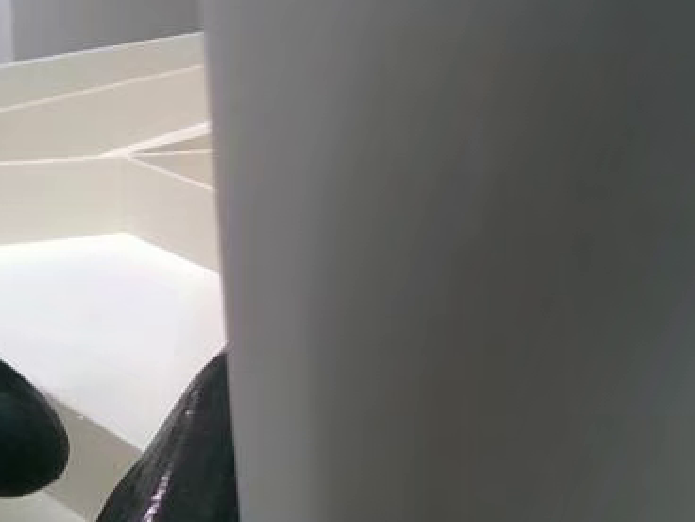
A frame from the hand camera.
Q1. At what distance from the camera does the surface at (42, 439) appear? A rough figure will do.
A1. 0.13 metres

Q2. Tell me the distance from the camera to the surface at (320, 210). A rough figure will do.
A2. 0.05 metres

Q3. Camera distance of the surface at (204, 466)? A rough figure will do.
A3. 0.07 metres

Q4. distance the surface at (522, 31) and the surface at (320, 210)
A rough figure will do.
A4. 0.02 metres

